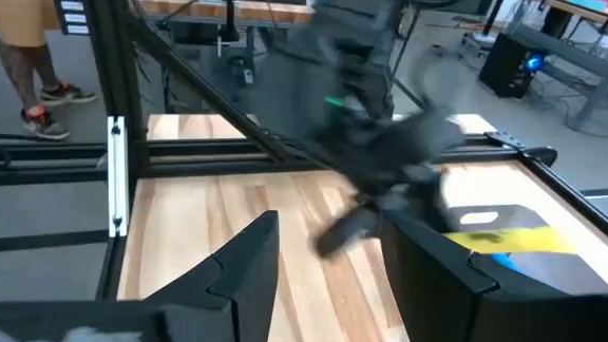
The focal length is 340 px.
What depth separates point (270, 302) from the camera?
9.3 centimetres

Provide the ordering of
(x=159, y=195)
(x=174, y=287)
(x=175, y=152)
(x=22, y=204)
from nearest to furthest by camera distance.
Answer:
(x=174, y=287) < (x=159, y=195) < (x=175, y=152) < (x=22, y=204)

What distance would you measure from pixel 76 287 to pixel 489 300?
4.667ft

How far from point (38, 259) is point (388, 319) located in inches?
53.78

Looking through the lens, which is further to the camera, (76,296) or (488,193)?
(76,296)

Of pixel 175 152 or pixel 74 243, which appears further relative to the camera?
pixel 74 243

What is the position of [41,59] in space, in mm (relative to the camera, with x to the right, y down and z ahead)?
(-1413, -600, 1830)

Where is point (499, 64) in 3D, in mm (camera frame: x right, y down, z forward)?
(1919, -1039, 3346)

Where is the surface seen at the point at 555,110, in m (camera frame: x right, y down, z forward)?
(2.384, -0.575, 3.226)

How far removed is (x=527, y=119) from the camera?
9.754 ft

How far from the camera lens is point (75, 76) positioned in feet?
7.65

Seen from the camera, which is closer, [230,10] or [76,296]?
[76,296]

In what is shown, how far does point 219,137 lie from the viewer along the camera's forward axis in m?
0.62

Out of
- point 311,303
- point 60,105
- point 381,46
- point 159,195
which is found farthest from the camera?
point 60,105

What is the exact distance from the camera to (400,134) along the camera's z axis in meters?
0.26

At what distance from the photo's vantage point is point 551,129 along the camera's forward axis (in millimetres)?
2885

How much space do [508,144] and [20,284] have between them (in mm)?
1521

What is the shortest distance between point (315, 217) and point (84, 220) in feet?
4.23

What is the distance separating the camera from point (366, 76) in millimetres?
283

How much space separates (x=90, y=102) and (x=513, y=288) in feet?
8.54

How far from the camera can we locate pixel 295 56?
23.6 cm

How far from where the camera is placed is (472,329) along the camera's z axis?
0.215ft

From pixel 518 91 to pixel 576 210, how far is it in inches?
129.66
